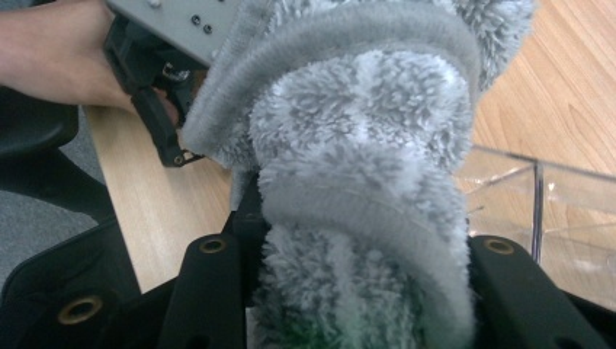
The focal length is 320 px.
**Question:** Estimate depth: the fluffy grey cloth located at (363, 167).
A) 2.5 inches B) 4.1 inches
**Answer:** A) 2.5 inches

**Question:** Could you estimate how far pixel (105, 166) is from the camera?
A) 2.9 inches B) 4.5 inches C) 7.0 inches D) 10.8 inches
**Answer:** D) 10.8 inches

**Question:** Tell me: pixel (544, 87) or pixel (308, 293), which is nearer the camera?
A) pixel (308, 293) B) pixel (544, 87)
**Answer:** A) pixel (308, 293)

